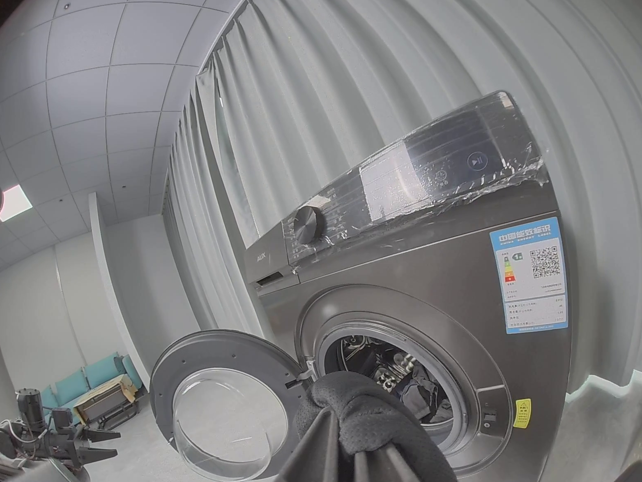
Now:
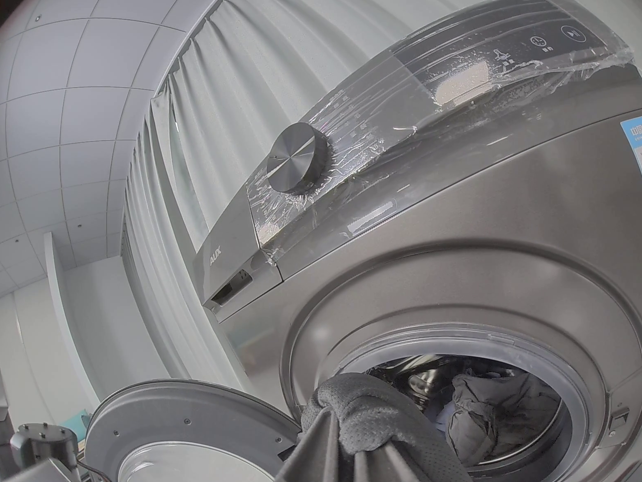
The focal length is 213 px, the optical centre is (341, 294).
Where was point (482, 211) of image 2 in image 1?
[389, 275]
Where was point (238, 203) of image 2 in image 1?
[277, 231]
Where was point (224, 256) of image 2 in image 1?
[267, 259]
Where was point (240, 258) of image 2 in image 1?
[277, 265]
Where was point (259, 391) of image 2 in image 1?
[281, 344]
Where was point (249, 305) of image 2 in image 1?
[280, 290]
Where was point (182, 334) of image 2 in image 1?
[218, 291]
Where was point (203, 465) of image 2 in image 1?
[237, 385]
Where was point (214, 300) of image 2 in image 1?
[257, 282]
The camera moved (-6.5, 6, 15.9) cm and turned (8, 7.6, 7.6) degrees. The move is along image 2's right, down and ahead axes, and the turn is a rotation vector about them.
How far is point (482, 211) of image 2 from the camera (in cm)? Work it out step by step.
In image 1: (389, 275)
Lens distortion: too large to triangulate
Estimated depth ≈ 11.4 cm
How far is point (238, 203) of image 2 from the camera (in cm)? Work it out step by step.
In image 1: (277, 231)
Lens distortion: too large to triangulate
Estimated depth ≈ 22.3 cm
